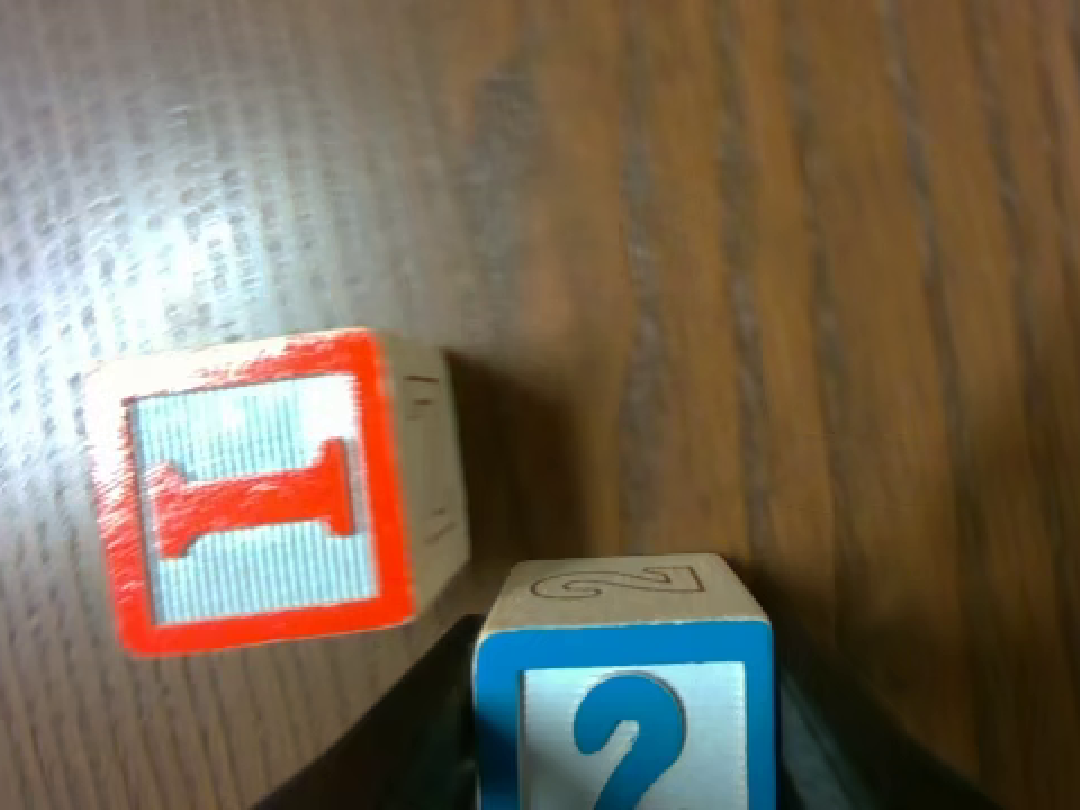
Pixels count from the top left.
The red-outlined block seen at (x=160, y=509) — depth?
The camera is 2.8 in from the red-outlined block seen at (x=160, y=509).
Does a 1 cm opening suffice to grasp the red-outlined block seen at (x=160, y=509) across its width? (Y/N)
N
